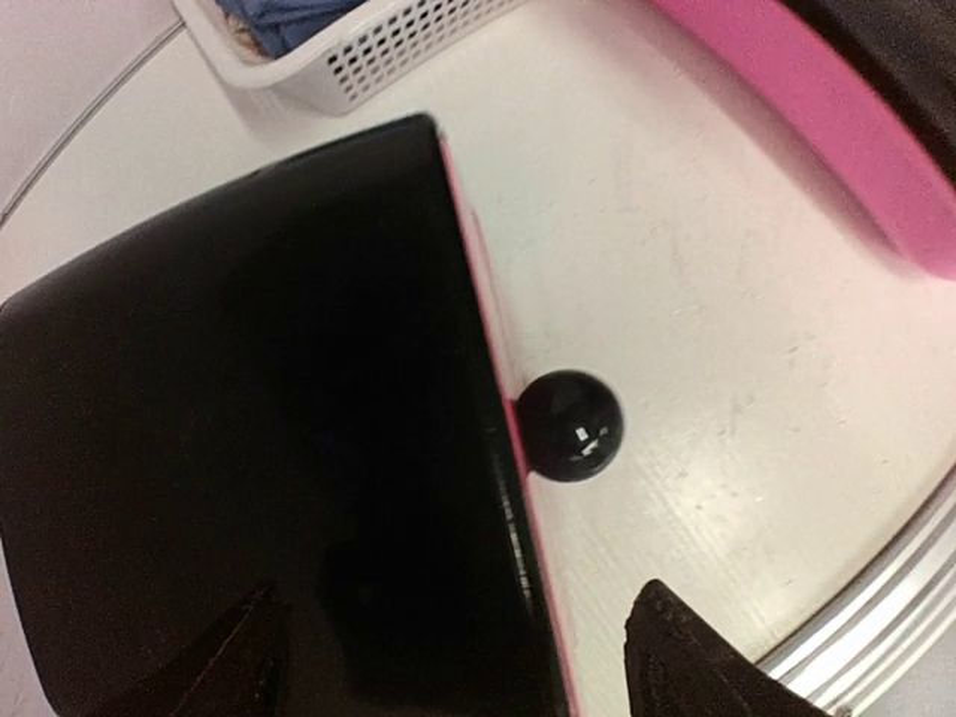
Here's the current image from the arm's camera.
Query: Work out how the tool tip must move in its own frame to touch the basket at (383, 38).
Result: Left: 4.9 centimetres, then up: 14.4 centimetres, then forward: 26.0 centimetres
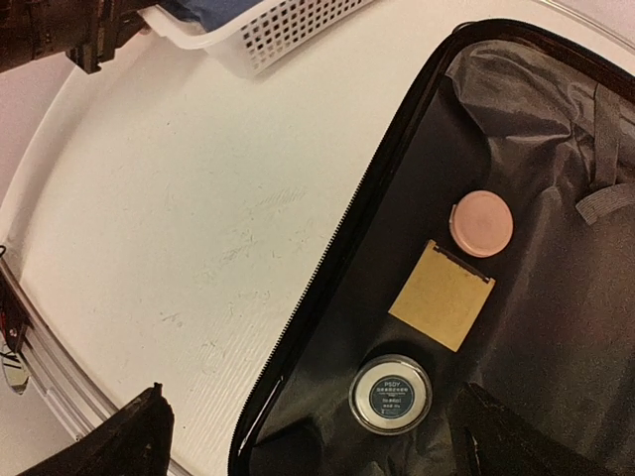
Query: Work out how the tool tip must move in its own frame to touch the basket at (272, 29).
Result: Left: 3.7 centimetres, then up: 14.4 centimetres, then forward: 28.7 centimetres
